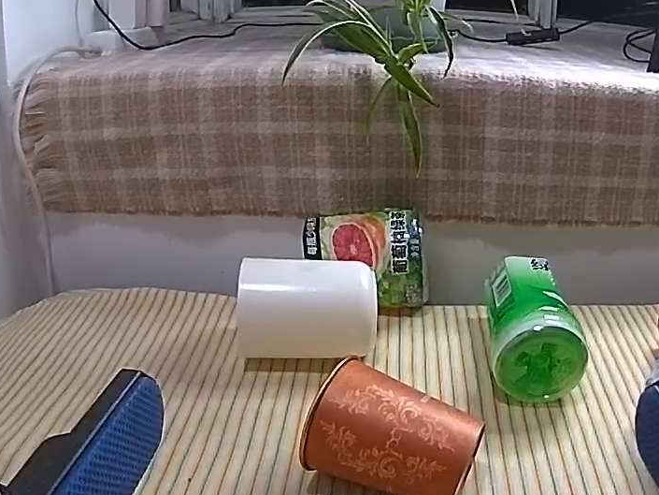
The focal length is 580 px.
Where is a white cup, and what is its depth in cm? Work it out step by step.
Position in the image: (307, 306)
Edge pixels: (235, 309), (377, 309)
Size in pixels = 377 - 235 = 142 px
Real size ~ 9.8 cm
Depth = focal length * real size / size in pixels = 580 * 9.8 / 142 = 40.0 cm
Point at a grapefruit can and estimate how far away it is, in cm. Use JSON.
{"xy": [372, 253], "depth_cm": 45.0}
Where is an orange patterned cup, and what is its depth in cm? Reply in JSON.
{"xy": [387, 444], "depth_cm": 27.4}
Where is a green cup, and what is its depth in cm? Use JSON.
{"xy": [533, 344], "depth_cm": 35.6}
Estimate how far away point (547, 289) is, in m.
0.403
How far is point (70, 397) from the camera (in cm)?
34.5
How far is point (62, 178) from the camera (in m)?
0.486
